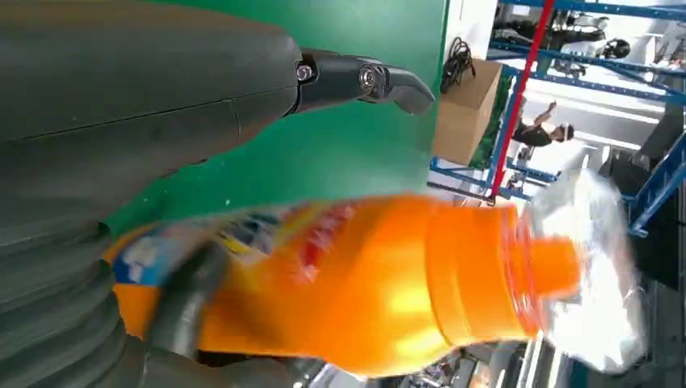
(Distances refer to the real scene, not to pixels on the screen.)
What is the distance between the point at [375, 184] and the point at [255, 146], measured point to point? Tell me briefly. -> Roughly 40.1 cm.
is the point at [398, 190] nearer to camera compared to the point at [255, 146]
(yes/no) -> No
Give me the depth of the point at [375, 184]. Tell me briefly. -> I'd estimate 74.0 cm.
